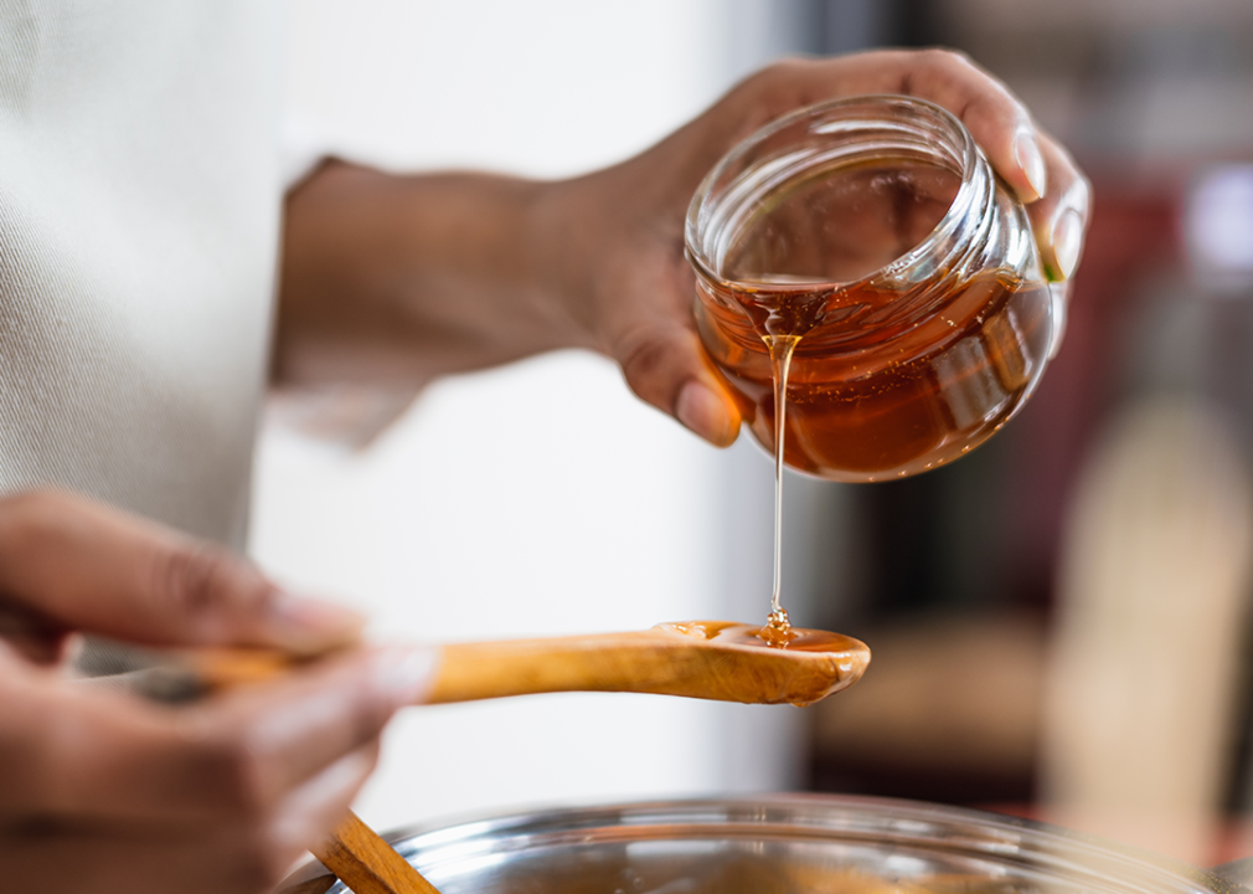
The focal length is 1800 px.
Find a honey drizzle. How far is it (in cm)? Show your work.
Pixel: (779, 370)
Endpoints: (777, 646), (782, 335)
Apparent span = √((782 − 777)² + (646 − 335)²) = 311 px
Actual span ≈ 7.0 cm
Depth = focal length × actual span / apparent span = 1800 × 7.0 / 311 = 40.5 cm
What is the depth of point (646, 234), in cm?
47.9
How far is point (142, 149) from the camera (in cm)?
47.4
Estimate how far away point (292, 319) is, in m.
0.612
